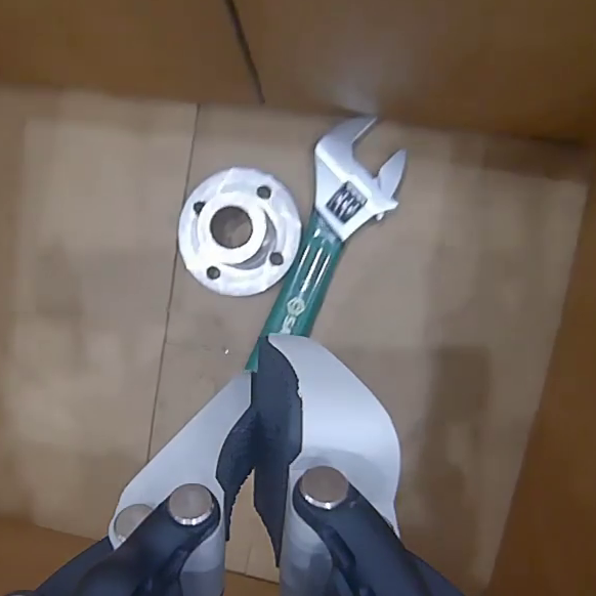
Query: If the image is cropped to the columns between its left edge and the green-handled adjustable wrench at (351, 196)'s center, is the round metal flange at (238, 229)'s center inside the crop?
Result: yes
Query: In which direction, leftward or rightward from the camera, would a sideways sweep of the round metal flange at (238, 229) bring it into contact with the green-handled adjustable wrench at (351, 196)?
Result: rightward
